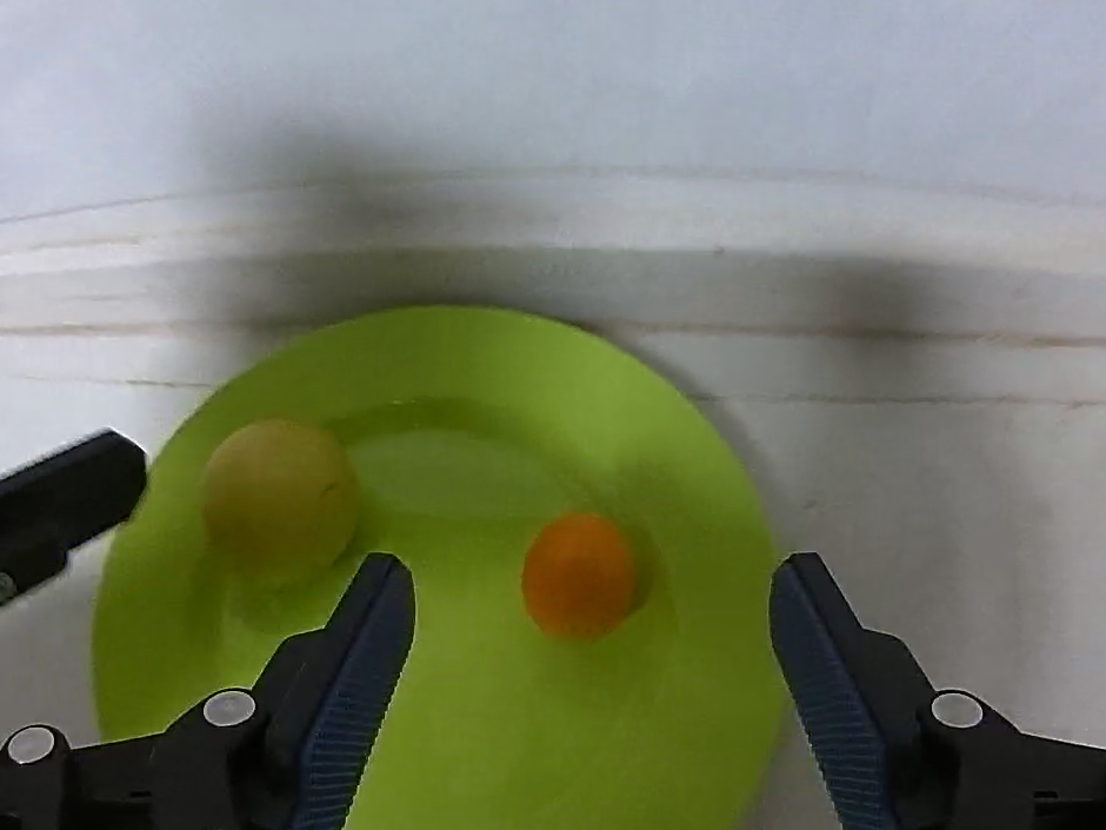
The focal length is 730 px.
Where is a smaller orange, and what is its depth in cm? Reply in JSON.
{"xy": [578, 568], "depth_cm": 19.0}
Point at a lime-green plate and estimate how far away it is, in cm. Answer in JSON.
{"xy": [545, 790], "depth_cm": 17.8}
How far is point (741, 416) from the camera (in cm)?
25.1
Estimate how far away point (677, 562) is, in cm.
20.6
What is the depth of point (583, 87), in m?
0.206
